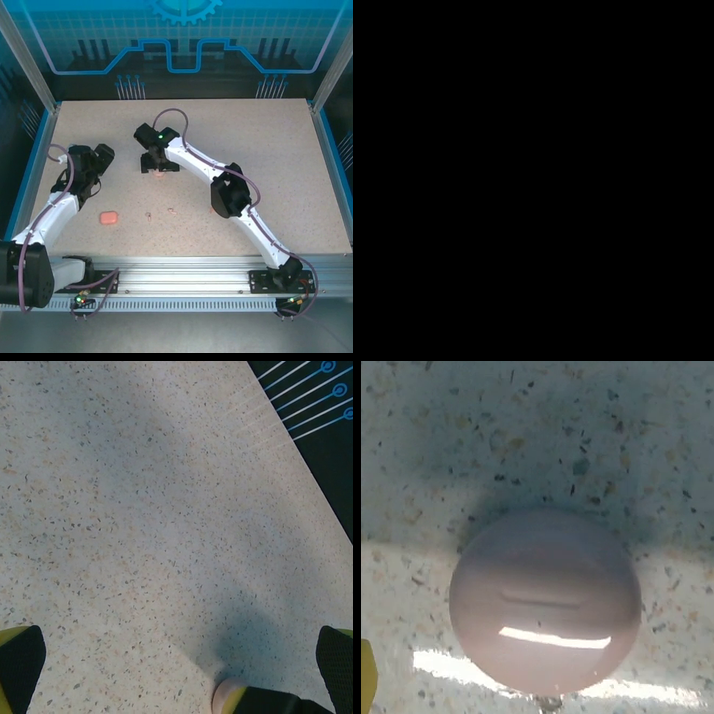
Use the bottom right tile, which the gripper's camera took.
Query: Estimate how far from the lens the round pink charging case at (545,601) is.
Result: 111 millimeters
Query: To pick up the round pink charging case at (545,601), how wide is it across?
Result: 52 millimeters
